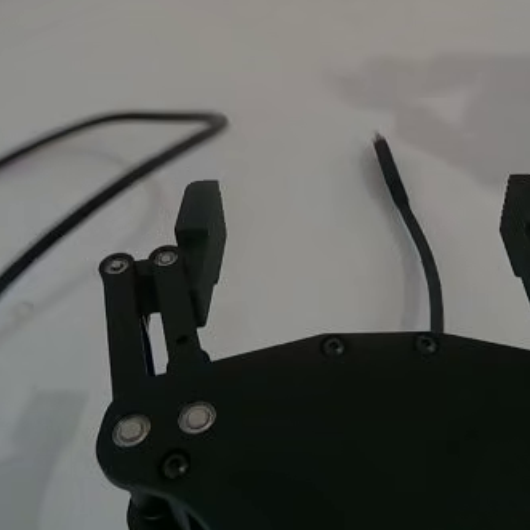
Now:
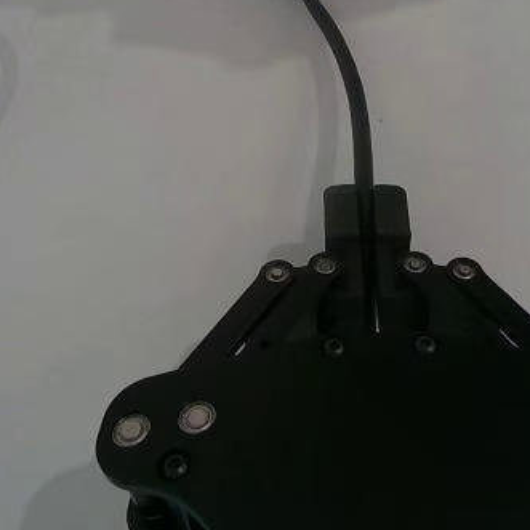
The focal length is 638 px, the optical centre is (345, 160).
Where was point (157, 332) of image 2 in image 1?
hidden
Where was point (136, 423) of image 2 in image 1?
on the gripper
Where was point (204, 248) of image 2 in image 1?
hidden
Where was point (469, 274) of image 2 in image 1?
on the gripper
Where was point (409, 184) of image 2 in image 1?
hidden
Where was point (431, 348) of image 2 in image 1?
on the gripper
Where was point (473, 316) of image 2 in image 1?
on the gripper
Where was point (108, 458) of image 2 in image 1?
on the gripper
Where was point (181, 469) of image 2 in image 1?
on the gripper
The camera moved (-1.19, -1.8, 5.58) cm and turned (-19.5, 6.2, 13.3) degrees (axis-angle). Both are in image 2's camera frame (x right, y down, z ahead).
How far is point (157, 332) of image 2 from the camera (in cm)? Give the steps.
Same point in image 1: hidden, so can't triangulate
Depth by eye ≈ 17.4 cm
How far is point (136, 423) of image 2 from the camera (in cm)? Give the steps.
Same point in image 1: it moves with the camera, so can't triangulate
Depth by eye ≈ 9.7 cm
